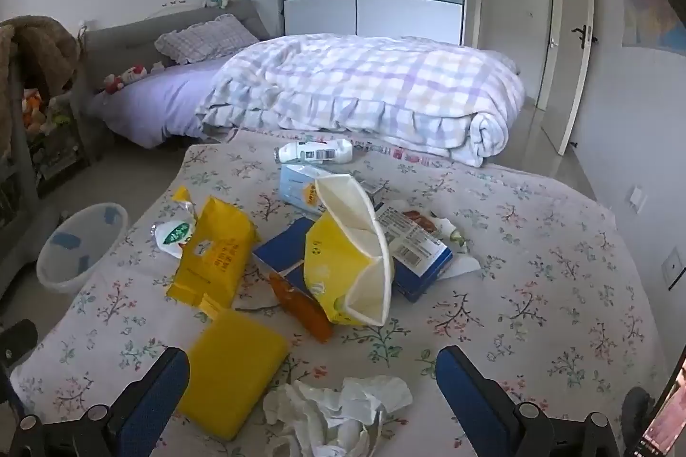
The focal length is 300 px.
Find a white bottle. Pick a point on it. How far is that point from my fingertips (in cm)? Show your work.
Where the fingertips would meet: at (317, 346), depth: about 12.9 cm
White bottle: at (337, 150), depth: about 40.9 cm
Forward = object depth - fingertip depth = 40.9 - 12.9 = 28.0 cm
Right of the fingertips: about 3.2 cm
Down from the fingertips: about -20.5 cm
Straight-line distance = sqrt(forward^2 + right^2 + down^2) = sqrt(28.0^2 + 3.2^2 + (-20.5)^2) = 34.8 cm
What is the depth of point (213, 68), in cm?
82.1
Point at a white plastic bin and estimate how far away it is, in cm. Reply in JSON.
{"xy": [74, 249], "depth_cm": 40.7}
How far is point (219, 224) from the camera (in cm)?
28.1
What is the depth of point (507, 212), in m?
0.35
